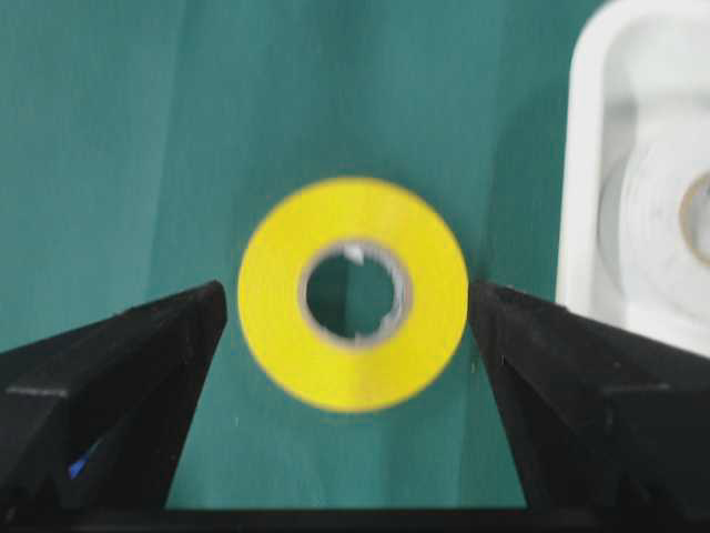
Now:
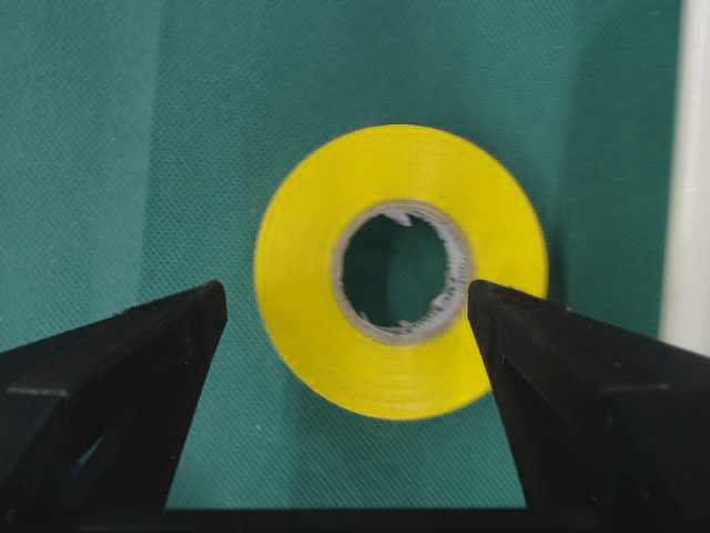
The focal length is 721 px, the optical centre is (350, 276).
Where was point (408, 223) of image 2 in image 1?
[363, 260]
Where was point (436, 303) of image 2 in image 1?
[383, 321]
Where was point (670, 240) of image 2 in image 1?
[558, 265]
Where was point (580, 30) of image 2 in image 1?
[496, 112]
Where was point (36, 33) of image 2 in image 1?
[73, 112]
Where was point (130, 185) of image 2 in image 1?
[142, 228]
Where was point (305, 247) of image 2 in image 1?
[279, 273]
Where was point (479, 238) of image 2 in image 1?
[416, 268]
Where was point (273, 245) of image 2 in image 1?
[254, 272]
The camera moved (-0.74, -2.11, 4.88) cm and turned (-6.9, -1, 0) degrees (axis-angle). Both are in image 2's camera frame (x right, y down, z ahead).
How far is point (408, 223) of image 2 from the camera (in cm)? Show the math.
Match in image 1: (363, 260)
Lens distortion: small
Corrected for the turn = (363, 260) rotated by (6.9, 1, 0) degrees = (376, 172)
Shift in y = 172 - 223 = -51 px
Pixels from centre = 172 - 276 = -104 px
Depth = (focal length · move down - pixels from centre · move ahead) / shift = (721 · (-2.11) - (-104) · 4.88) / (-51) = (-1521.31 - (-507.52)) / (-51) = -1013.79 / (-51) = 19.9 cm
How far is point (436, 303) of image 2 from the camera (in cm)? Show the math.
Match in image 1: (383, 321)
Lens distortion: small
Corrected for the turn = (383, 321) rotated by (6.9, 1, 0) degrees = (396, 234)
Shift in y = 234 - 303 = -69 px
Pixels from centre = 234 - 276 = -42 px
Depth = (focal length · move down - pixels from centre · move ahead) / shift = (721 · (-2.11) - (-42) · 4.88) / (-69) = (-1521.31 - (-204.96)) / (-69) = -1316.35 / (-69) = 19.1 cm
